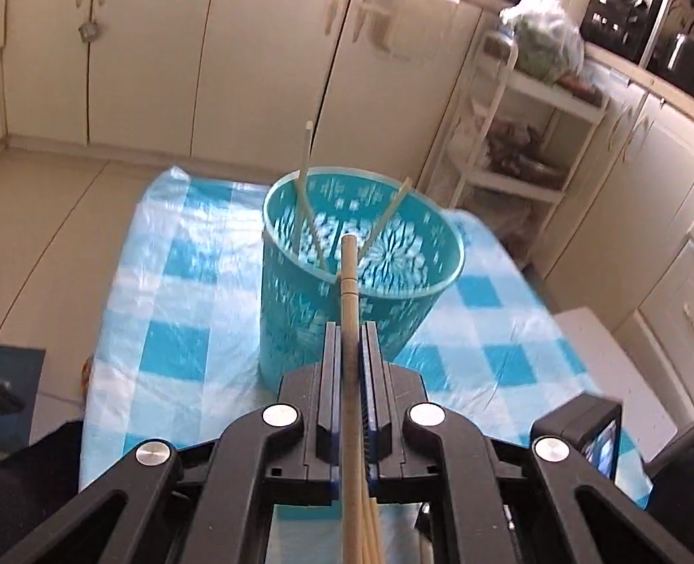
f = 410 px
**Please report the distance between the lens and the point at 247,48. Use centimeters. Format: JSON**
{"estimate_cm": 94.8}

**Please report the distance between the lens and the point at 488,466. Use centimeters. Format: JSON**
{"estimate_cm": 6.7}

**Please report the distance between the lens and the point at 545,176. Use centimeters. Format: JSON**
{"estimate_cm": 100.1}

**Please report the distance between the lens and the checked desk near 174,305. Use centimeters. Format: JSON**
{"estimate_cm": 35.2}

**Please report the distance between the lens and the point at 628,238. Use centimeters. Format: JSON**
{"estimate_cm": 85.4}

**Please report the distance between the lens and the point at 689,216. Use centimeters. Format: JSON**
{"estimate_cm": 66.1}

